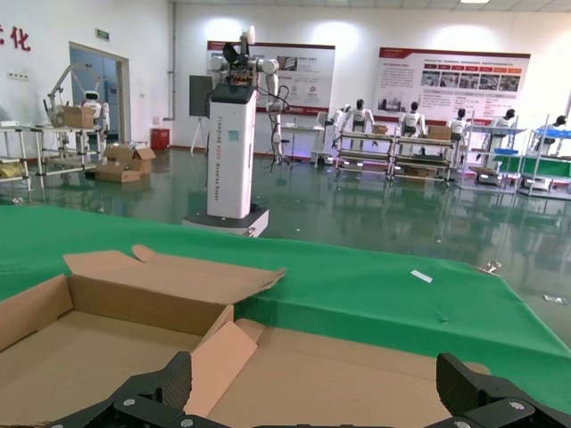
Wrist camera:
So which is further, point (229, 199) or point (401, 24)? Answer: Point (401, 24).
camera to point (421, 180) distance pls Answer: 5.89m.
How far into the scene is point (247, 112), counting from the camera? Answer: 2.43m.
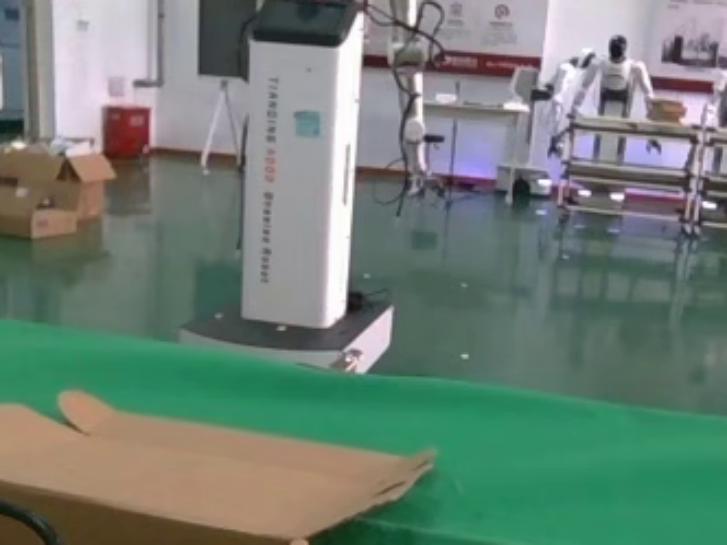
So which is further, point (642, 77) or point (66, 252)? Answer: Point (642, 77).
camera to point (725, 82) distance pls Answer: 5.72m.
How far into the scene is point (27, 106), counting from the camera? Answer: 6.51m.
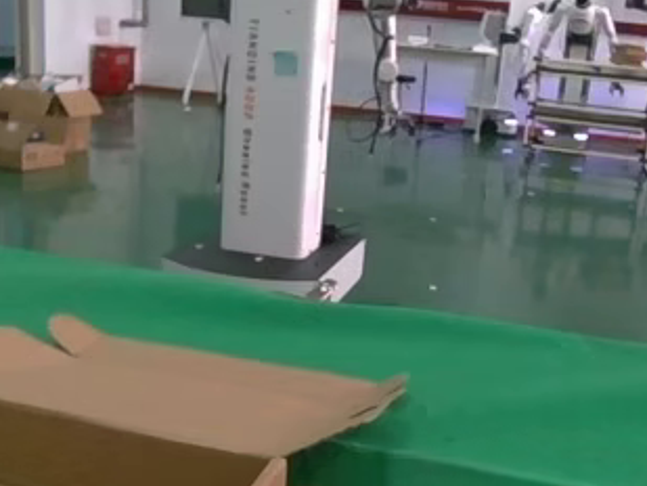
So which is further, point (76, 109) or point (82, 223)? Answer: Point (76, 109).
camera to point (350, 116) distance pls Answer: 6.47m.
How far into the scene is point (595, 57), counting from the camera? Answer: 5.88m.
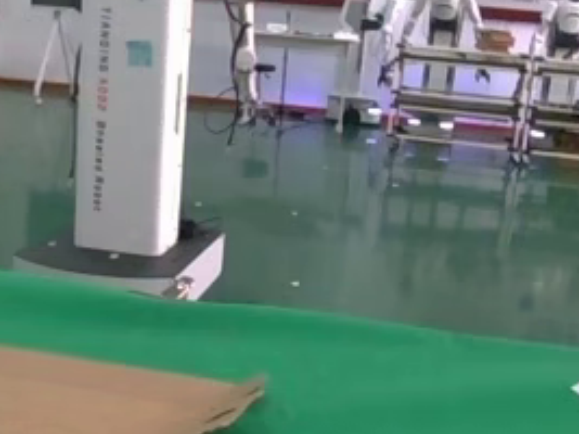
So which is further, point (20, 155) or point (24, 27)? Answer: Point (24, 27).
camera to point (200, 72) distance pls Answer: 6.27m.
How far into the scene is point (575, 163), counting from the camera? Answer: 5.91m.
